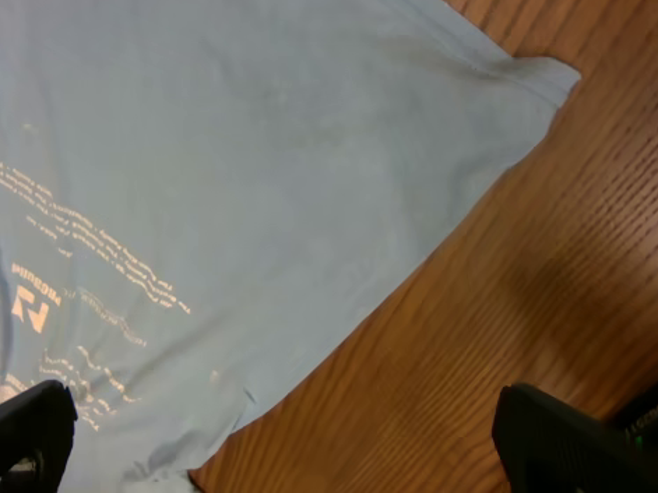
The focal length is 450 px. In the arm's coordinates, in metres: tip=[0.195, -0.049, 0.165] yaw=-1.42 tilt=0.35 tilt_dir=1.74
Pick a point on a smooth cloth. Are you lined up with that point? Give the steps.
Smooth cloth: at (180, 164)
Spot straight below the gripper: (397, 176)
Error right in the picture ≈ -0.137 m
Error up in the picture ≈ -0.008 m, ignoring height (the point only appears above the landing spot because of the viewpoint)
Picture right, in the arm's axes = (cos(yaw), sin(yaw)) = (cos(-1.42), sin(-1.42)) = (0.150, -0.989)
Picture up, in the arm's axes = (-sin(yaw), cos(yaw)) = (0.989, 0.150)
Move = error right × picture right + error up × picture up = -0.137 × (0.150, -0.989) + (-0.008) × (0.989, 0.150) = (-0.028, 0.134) m
Target = tip + move = (0.195, -0.049) + (-0.028, 0.134) = (0.167, 0.085) m
Length of the move = √((-0.028)² + 0.134²) = 0.137 m
Lined up (within 0.02 m)? 0.137 ≥ 0.02, so no
